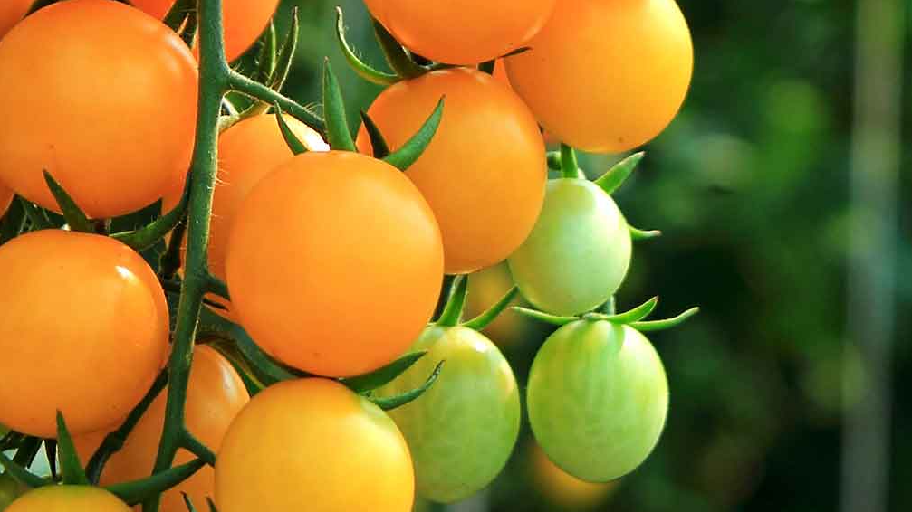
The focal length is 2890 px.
The real-world width of the orange cherry tomato @ (333, 263) is close to 26 mm.
In this image, the depth of the green unripe tomato @ (460, 413) is roughly 375 mm.
Measured across, the green unripe tomato @ (460, 413) comes to 22 mm.
